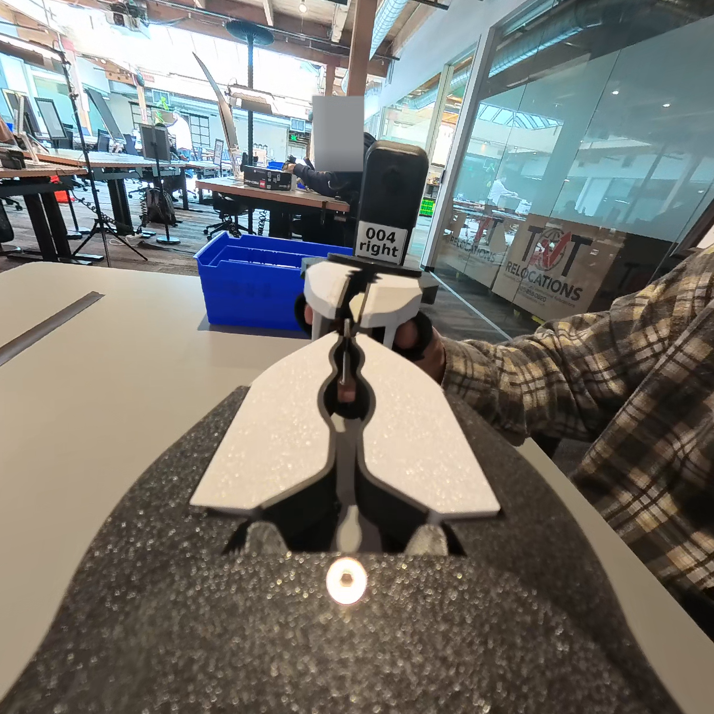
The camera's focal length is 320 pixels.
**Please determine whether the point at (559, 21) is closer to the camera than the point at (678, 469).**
No.

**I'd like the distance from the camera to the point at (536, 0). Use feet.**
8.7

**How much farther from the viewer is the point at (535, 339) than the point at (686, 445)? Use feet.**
0.4

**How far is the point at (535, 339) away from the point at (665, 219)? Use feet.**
6.6

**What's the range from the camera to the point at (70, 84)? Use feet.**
6.7

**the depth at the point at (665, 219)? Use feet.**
5.6

